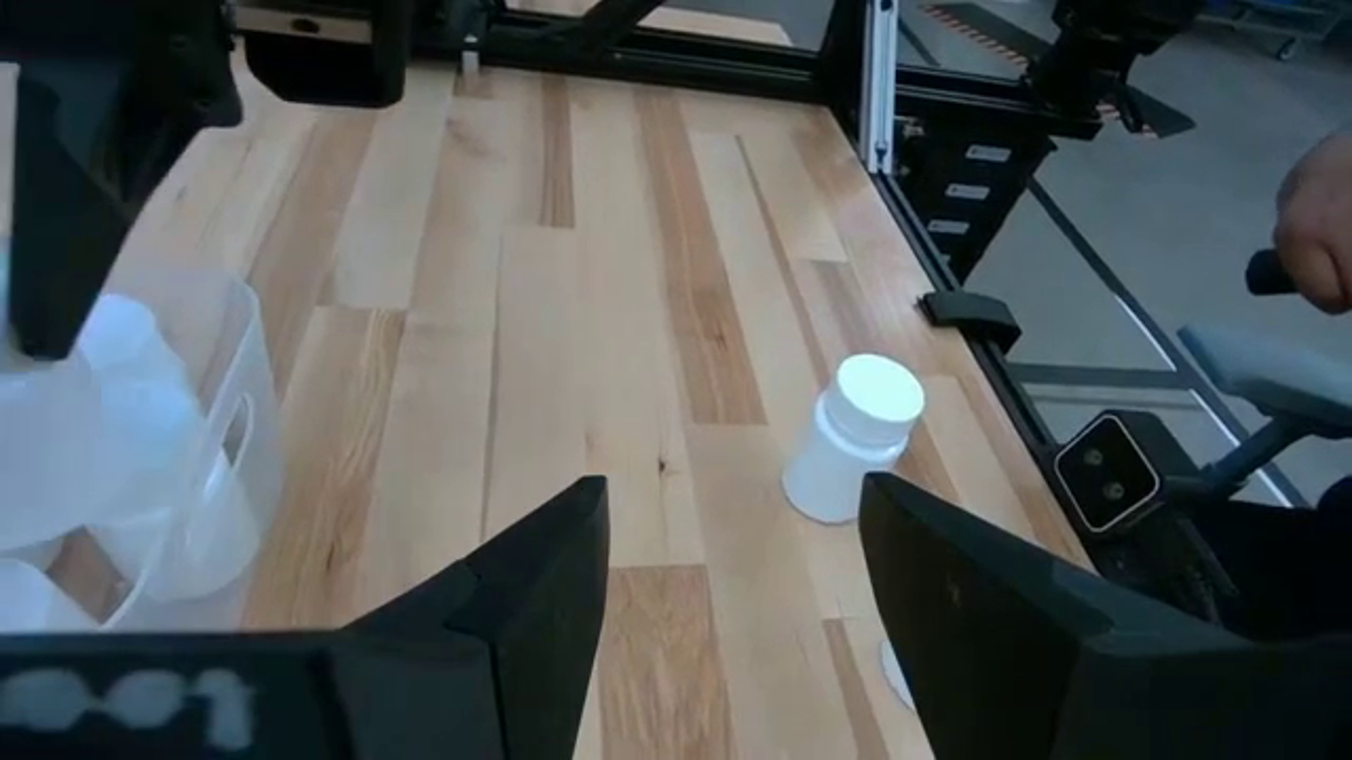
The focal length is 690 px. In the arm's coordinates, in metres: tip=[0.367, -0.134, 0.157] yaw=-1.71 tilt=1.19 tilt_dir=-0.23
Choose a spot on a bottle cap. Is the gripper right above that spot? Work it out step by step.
Bottle cap: at (875, 393)
Going straight down, the gripper lands: below the picture
Offset right in the picture ≈ 0.083 m
Offset up in the picture ≈ 0.125 m
Picture right, in the arm's axes = (cos(yaw), sin(yaw)) = (cos(-1.71), sin(-1.71)) = (-0.139, -0.990)
Picture up, in the arm's axes = (-sin(yaw), cos(yaw)) = (0.990, -0.139)
Move = offset right × picture right + offset up × picture up = 0.083 × (-0.139, -0.990) + 0.125 × (0.990, -0.139) = (0.112, -0.100) m
Goal = tip + move = (0.367, -0.134) + (0.112, -0.100) = (0.479, -0.234) m
Length of the move = √(0.112² + (-0.100)²) = 0.150 m
Lined up (within 0.02 m)? 0.150 ≥ 0.02, so no
